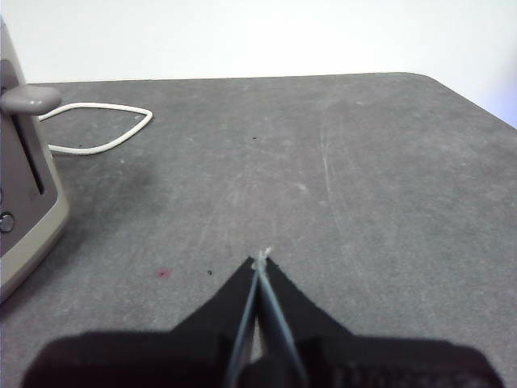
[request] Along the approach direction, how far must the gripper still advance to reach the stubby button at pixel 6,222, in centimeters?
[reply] The forward offset of the stubby button at pixel 6,222 from the gripper's fingertips along the gripper's axis is 10.1 centimeters.
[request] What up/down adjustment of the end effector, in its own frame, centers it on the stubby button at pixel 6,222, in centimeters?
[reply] The gripper's vertical error to the stubby button at pixel 6,222, expressed in its own frame, is 3.2 centimeters down.
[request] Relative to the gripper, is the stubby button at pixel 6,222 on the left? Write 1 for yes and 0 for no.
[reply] 1
